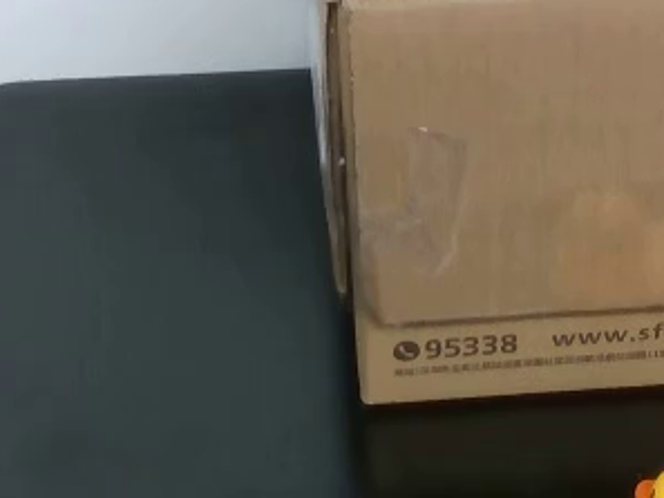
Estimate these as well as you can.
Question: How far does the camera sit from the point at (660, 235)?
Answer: 35.7 centimeters

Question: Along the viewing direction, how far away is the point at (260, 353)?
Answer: 41.3 centimeters

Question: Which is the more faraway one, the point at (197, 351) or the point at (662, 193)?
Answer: the point at (197, 351)

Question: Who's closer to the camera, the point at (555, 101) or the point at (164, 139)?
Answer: the point at (555, 101)

